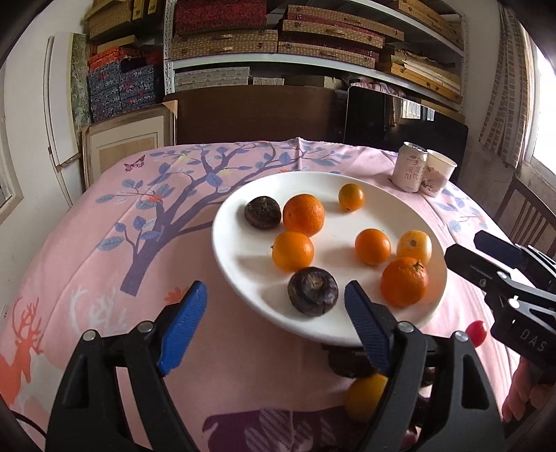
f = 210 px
**What is the depth separation between the point at (x=124, y=233) and the point at (x=284, y=135), the farther of the two? (Unit: cm) Number only.**
78.9

**How much farther from the camera is the point at (x=243, y=99) than the point at (x=342, y=172)? (Unit: cm) Number only.**
51.5

**For the point at (x=149, y=240) and the point at (x=356, y=396), which is farther from the camera?**
point at (x=149, y=240)

**how far is the point at (x=100, y=173) from the point at (x=124, y=233) in real life
(Unit: cm) Number only.**
109.5

**What depth does the camera see the point at (x=100, y=173) at? (Unit: cm) Number only.**
89.4

